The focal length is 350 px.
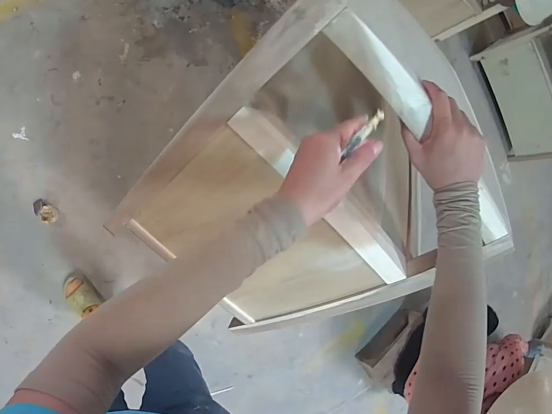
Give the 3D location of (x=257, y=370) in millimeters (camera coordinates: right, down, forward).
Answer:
(-57, 689, 1364)

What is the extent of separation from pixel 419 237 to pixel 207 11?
1197mm

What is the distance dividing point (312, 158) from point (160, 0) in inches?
49.31

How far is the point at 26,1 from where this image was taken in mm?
925

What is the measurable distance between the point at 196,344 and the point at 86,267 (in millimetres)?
520

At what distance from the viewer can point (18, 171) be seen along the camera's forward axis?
3.243 feet

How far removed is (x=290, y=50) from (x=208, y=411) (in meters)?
0.576

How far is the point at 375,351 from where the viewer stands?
172.6 centimetres

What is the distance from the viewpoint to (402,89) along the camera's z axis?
1.172 ft

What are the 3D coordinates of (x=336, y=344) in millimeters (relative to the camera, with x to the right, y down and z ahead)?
(294, 624, 1503)

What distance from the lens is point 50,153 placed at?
1029 mm

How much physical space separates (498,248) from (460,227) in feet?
0.525

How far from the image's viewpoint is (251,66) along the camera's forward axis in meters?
0.392

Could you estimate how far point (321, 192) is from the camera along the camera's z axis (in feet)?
1.021

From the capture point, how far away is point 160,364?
0.739m

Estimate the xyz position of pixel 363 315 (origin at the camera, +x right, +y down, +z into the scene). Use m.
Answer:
(0.416, 0.497, 1.536)

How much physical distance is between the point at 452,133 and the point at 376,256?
249 millimetres

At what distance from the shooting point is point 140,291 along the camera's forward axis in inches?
9.68
